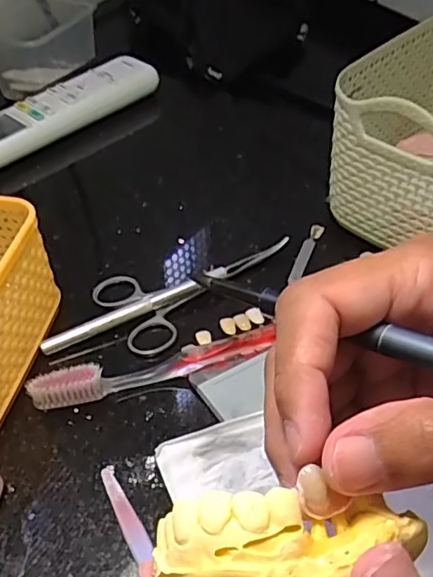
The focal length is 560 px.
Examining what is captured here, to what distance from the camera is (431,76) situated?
436mm

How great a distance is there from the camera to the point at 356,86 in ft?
1.232

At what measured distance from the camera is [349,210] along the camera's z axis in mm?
370

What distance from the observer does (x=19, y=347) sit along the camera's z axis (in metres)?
0.291

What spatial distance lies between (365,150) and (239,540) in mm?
263

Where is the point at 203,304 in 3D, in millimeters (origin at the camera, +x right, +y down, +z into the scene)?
(-8, 14, 341)

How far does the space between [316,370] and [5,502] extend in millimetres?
177

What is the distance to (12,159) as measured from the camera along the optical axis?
454mm

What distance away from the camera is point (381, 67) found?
1.277 feet

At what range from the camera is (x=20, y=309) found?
29.0 cm

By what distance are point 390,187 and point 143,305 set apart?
15.3 centimetres

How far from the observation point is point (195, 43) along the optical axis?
2.028ft

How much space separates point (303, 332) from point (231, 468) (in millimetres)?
131

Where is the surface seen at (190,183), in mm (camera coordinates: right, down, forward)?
(-19, -70, 440)

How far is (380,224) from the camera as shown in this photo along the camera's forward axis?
35.7 cm

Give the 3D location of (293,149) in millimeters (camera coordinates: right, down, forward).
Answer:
(58, -96, 462)

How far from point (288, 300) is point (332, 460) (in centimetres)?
4.7

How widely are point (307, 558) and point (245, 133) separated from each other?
1.310ft
